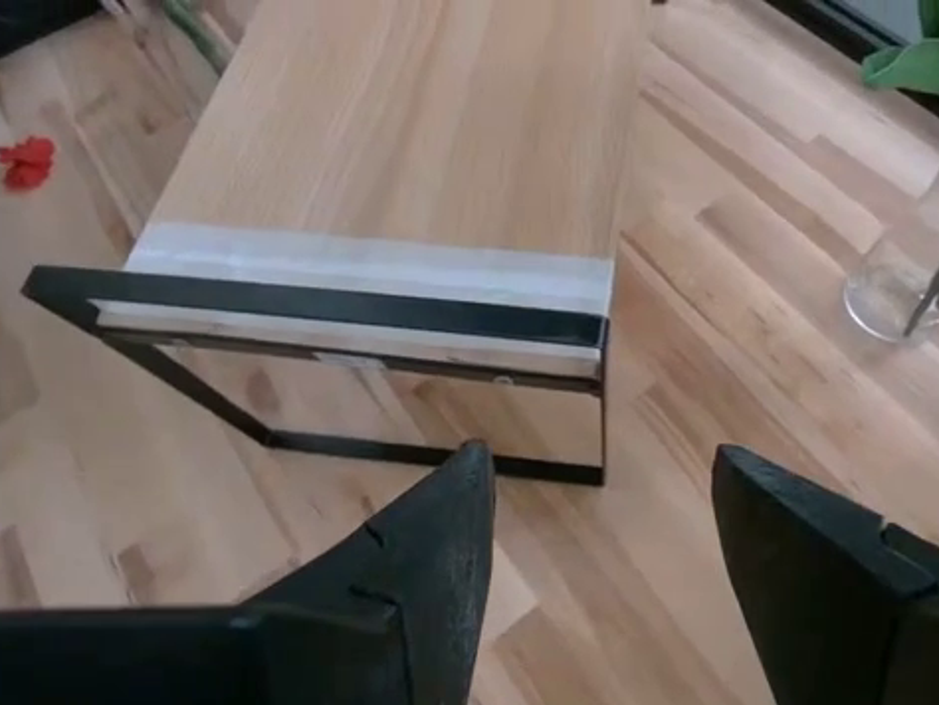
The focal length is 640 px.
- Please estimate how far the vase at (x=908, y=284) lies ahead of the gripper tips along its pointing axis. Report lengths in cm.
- about 24.3 centimeters
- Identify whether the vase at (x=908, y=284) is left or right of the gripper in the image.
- right
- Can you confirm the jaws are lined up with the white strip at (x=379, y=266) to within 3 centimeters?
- no
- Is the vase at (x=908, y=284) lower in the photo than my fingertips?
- no
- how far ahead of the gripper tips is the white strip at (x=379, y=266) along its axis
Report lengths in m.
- about 0.148 meters
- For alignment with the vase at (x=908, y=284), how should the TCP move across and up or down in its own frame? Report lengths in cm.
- 18.2 centimeters to the right, 2.9 centimeters down
